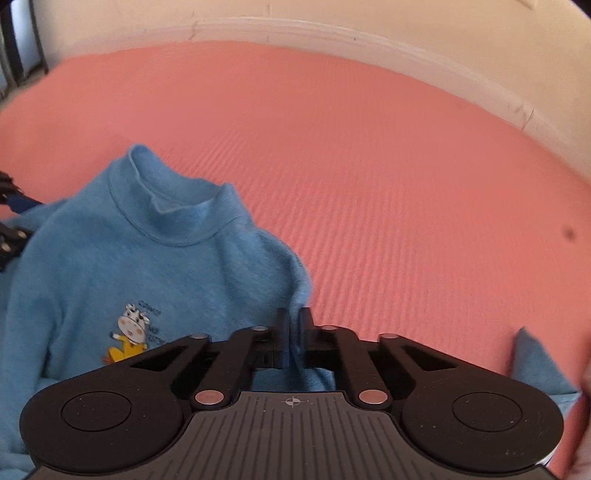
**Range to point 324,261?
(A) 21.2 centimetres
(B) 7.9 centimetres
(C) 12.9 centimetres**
A

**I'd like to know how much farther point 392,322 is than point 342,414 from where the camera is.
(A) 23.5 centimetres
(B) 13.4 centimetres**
B

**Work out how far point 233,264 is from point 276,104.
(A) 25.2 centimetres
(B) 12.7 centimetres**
A

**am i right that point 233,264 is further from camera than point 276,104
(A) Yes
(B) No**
B

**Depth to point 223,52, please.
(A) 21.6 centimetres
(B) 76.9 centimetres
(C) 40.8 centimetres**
C

